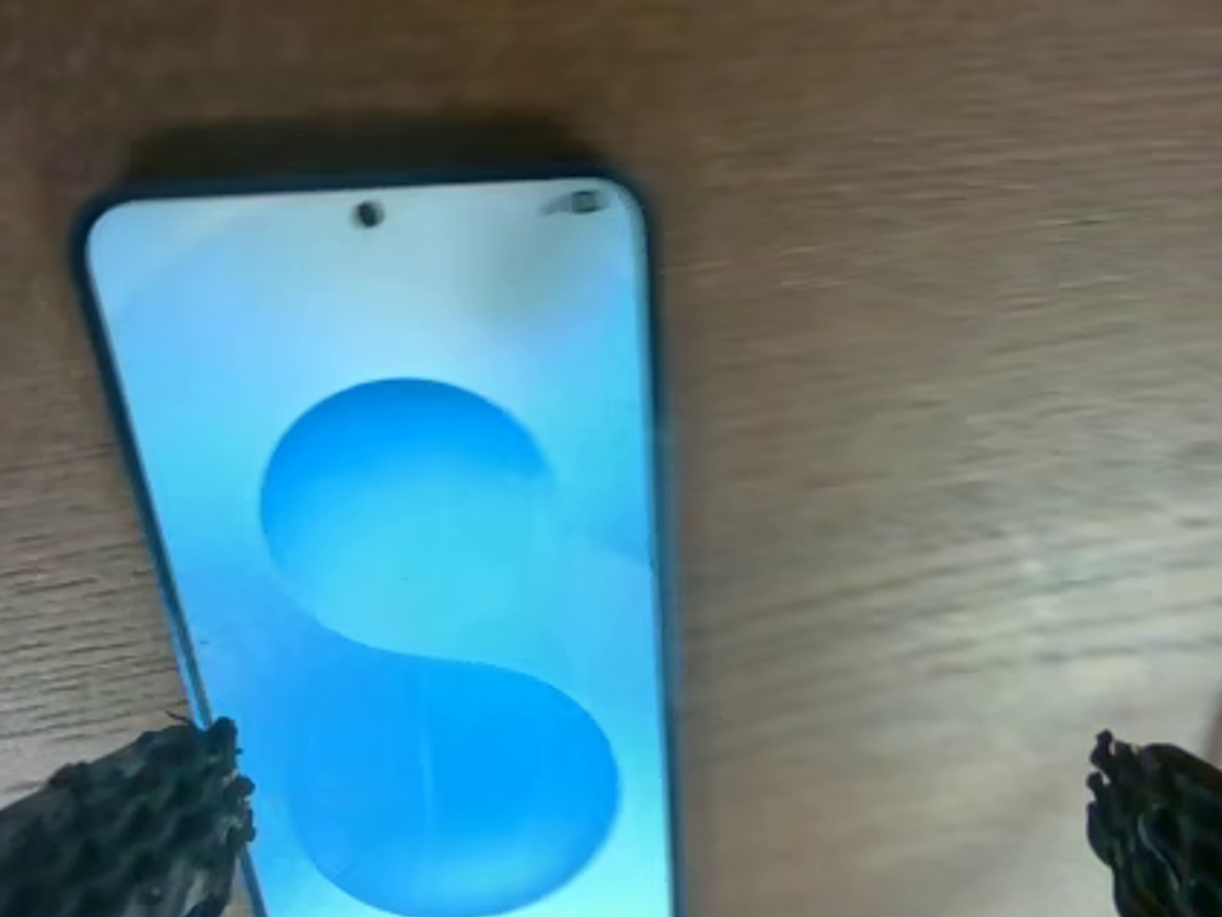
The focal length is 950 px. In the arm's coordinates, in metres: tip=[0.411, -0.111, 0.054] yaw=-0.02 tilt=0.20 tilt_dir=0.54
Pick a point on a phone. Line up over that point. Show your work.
Phone: pixel (375, 346)
Going straight down, the gripper lands at: (621, 538)
Offset right in the picture: about -0.035 m
Offset up in the picture: about 0.033 m
Picture right, in the arm's axes = (cos(yaw), sin(yaw)) = (cos(-0.02), sin(-0.02)) = (1.000, -0.020)
Picture up, in the arm's axes = (-sin(yaw), cos(yaw)) = (0.020, 1.000)
Move = offset right * picture right + offset up * picture up = -0.035 * (1.000, -0.020) + 0.033 * (0.020, 1.000) = (-0.034, 0.034) m
New position = tip + move = (0.411, -0.111) + (-0.034, 0.034) = (0.377, -0.077) m
Length of the move = sqrt((-0.034)^2 + 0.034^2) = 0.048 m
Lined up to begin with (within 0.02 m)? 0.048 >= 0.02, so no
